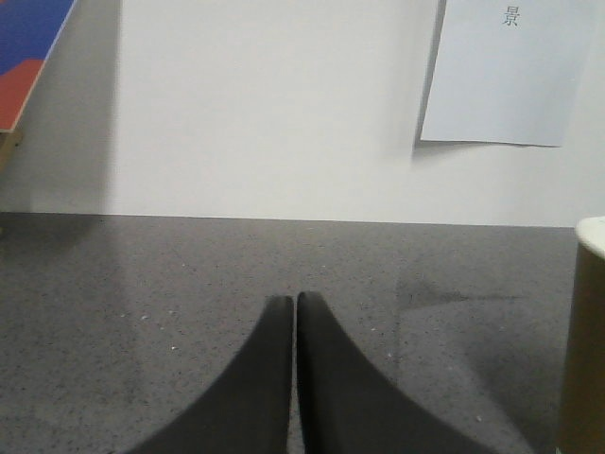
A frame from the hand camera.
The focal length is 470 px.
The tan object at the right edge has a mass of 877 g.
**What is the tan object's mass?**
The tan object's mass is 877 g.

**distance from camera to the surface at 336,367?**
Maybe 8.2 centimeters.

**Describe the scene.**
A dark, speckled surface stretches back to a plain white wall or panel, with a pale sheet at the upper right. Part of a tan, rounded object with a pale top is at the right edge, and something blue and red is at the upper left. Dark gripper fingers reach in from the bottom.

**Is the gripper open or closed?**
Closed, or very nearly

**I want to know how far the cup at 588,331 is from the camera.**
About 21.6 centimeters from the camera.

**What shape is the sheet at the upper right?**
The sheet looks roughly rectangular.

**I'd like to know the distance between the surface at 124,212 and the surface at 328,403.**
approx 60.5 centimeters

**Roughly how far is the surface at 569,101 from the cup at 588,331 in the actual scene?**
It comes to 49.1 centimeters.

